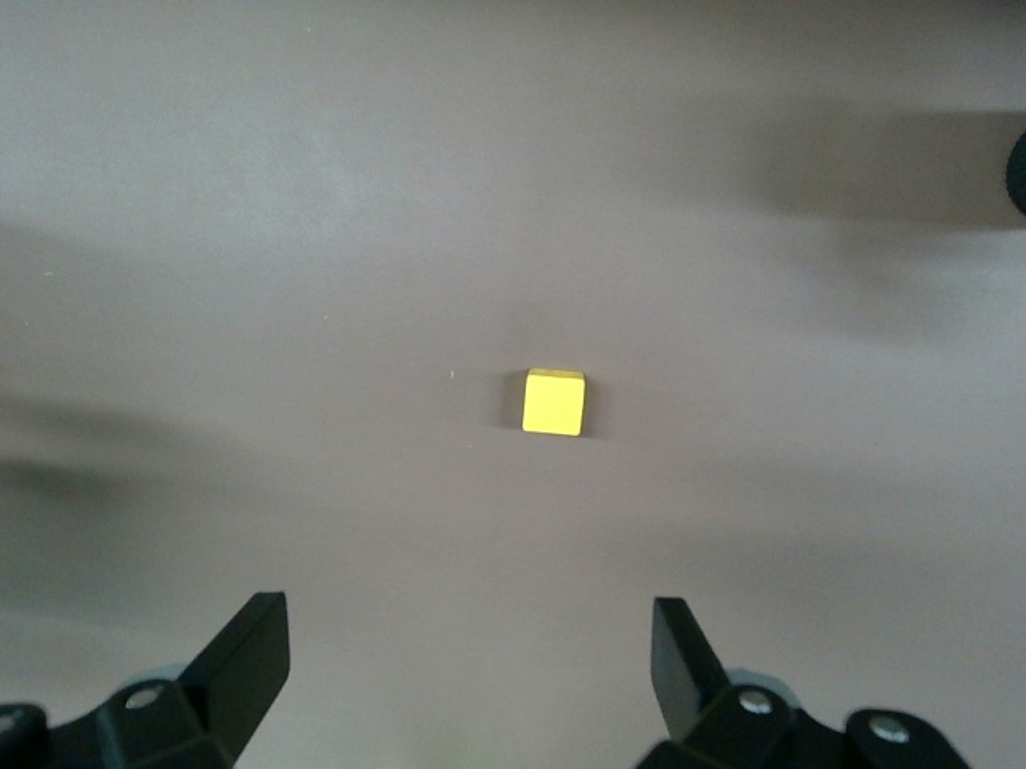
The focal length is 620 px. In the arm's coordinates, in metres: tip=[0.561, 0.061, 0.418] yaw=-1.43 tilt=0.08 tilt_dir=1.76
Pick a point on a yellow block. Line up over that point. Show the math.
Yellow block: at (553, 393)
Where the gripper would land: (536, 403)
Offset right in the image ≈ 0.014 m
Offset up in the image ≈ 0.009 m
Image right, in the arm's axes = (cos(yaw), sin(yaw)) = (cos(-1.43), sin(-1.43)) = (0.140, -0.990)
Image up, in the arm's axes = (-sin(yaw), cos(yaw)) = (0.990, 0.140)
Move = offset right · image right + offset up · image up = 0.014 · (0.140, -0.990) + 0.009 · (0.990, 0.140) = (0.011, -0.013) m
New position = tip + move = (0.561, 0.061) + (0.011, -0.013) = (0.572, 0.048) m
Length of the move = √(0.011² + (-0.013)²) = 0.017 m
Lined up to begin with (within 0.02 m)? 0.017 < 0.02, so yes
